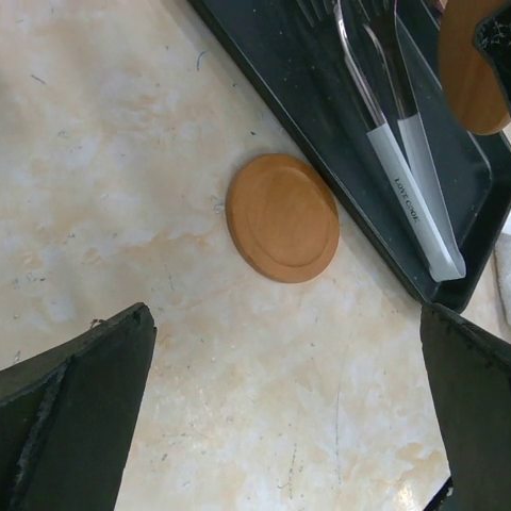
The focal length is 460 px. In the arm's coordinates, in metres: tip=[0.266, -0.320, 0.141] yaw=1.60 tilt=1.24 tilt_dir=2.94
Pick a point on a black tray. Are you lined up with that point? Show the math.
Black tray: at (280, 64)
Where the gripper would land if it went straight down: (156, 348)
Offset right in the picture ~ 0.073 m
Offset up in the picture ~ 0.212 m
Picture right, in the arm's axes = (cos(yaw), sin(yaw)) = (cos(1.60), sin(1.60)) = (-0.029, 1.000)
Picture up, in the arm's axes = (-sin(yaw), cos(yaw)) = (-1.000, -0.029)
Move = offset right * picture right + offset up * picture up = 0.073 * (-0.029, 1.000) + 0.212 * (-1.000, -0.029) = (-0.214, 0.067) m
Goal = tip + move = (0.266, -0.320) + (-0.214, 0.067) = (0.052, -0.253) m
Distance to move = sqrt((-0.214)**2 + 0.067**2) = 0.224 m
Lined up (within 0.02 m)? 0.224 >= 0.02, so no
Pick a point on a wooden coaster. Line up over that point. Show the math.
Wooden coaster: at (280, 202)
Where the gripper would land if it went straight down: (156, 348)
Offset right in the picture ~ 0.074 m
Offset up in the picture ~ 0.101 m
Picture right, in the arm's axes = (cos(yaw), sin(yaw)) = (cos(1.60), sin(1.60)) = (-0.029, 1.000)
Picture up, in the arm's axes = (-sin(yaw), cos(yaw)) = (-1.000, -0.029)
Move = offset right * picture right + offset up * picture up = 0.074 * (-0.029, 1.000) + 0.101 * (-1.000, -0.029) = (-0.103, 0.071) m
Goal = tip + move = (0.266, -0.320) + (-0.103, 0.071) = (0.163, -0.249) m
Distance to move = sqrt((-0.103)**2 + 0.071**2) = 0.125 m
Lined up before the move (within 0.02 m)? 0.125 >= 0.02, so no
